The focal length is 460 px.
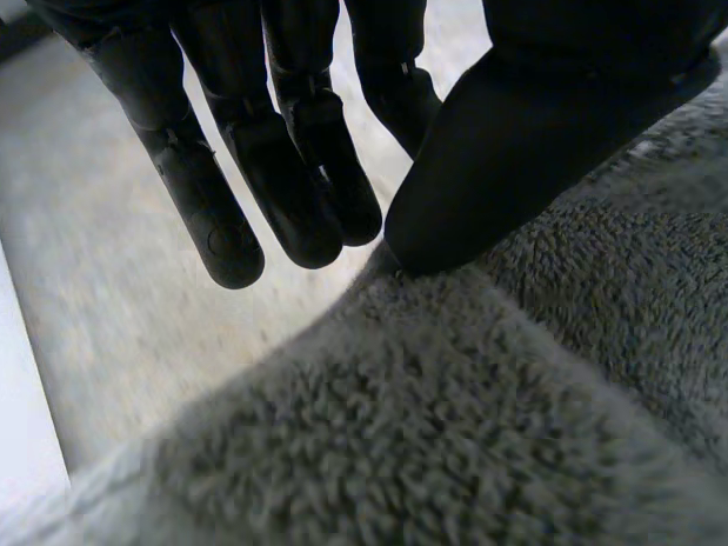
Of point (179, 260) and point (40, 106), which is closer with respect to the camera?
point (179, 260)

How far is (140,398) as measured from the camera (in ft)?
2.073

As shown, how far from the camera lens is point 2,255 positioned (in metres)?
0.784

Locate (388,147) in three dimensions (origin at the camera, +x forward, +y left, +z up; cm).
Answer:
(75.6, -4.1, 20.5)

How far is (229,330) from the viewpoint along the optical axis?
0.647m

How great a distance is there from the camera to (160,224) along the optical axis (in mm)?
749

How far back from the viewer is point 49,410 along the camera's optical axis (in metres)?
0.660

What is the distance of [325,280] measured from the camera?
0.648 meters

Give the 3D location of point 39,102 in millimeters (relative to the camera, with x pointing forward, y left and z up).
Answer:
(939, 664, 348)

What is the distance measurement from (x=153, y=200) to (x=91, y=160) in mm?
182

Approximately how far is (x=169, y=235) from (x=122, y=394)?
0.819 feet

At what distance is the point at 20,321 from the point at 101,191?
24.8 cm

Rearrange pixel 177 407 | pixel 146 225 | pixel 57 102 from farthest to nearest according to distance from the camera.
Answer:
pixel 57 102
pixel 146 225
pixel 177 407

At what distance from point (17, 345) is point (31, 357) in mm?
27

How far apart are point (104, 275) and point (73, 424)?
22.6cm

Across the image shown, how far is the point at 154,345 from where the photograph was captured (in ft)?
2.170

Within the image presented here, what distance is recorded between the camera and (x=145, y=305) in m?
0.693

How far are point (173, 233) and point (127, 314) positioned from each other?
0.143m

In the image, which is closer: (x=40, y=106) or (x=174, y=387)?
(x=174, y=387)

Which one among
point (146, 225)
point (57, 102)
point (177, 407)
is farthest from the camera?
point (57, 102)

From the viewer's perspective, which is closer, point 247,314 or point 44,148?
point 247,314

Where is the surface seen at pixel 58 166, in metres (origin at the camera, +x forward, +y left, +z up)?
(0.853, 0.567, 0.198)

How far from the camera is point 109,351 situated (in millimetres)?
674
